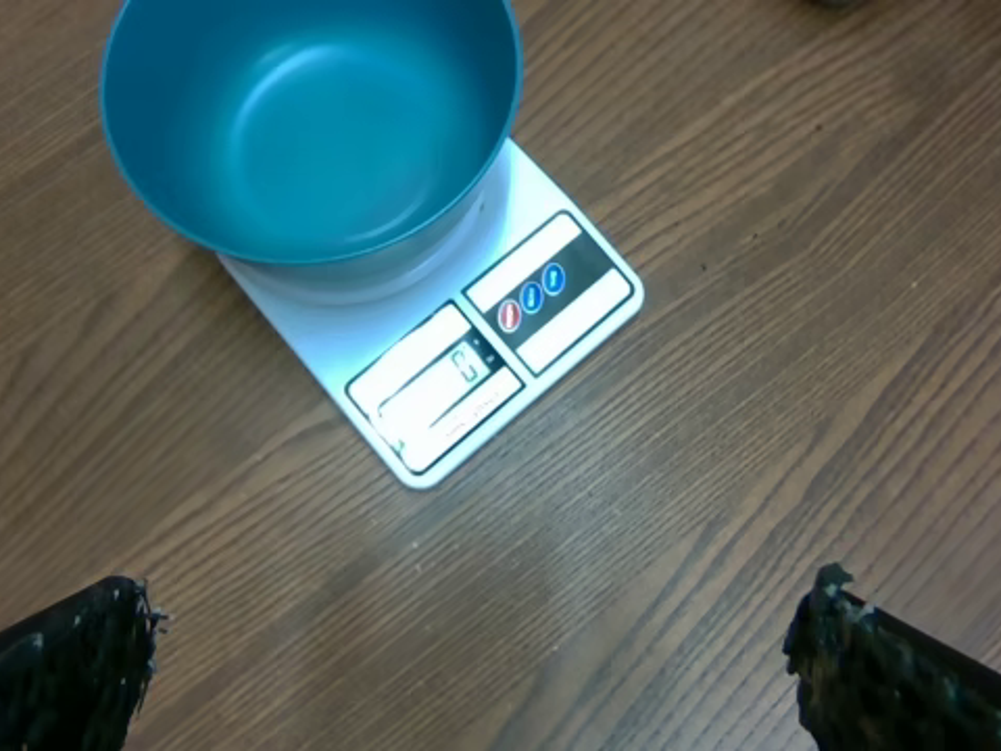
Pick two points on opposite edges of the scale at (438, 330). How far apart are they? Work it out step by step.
Actual span ≈ 15.3 cm
Opposite edges: (319, 379), (556, 185)
Span in pixels = sqrt((556 - 319)^2 + (379 - 185)^2) = 306 px
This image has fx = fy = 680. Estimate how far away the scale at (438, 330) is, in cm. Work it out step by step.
Distance = focal length * actual span / span in pixels = 680 * 15.3 / 306 = 34.0 cm
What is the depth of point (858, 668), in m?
0.082
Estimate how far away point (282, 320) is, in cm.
32.9
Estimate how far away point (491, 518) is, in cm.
32.9
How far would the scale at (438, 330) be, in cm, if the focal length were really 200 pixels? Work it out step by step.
Distance = focal length * actual span / span in pixels = 200 * 15.3 / 306 = 10.0 cm
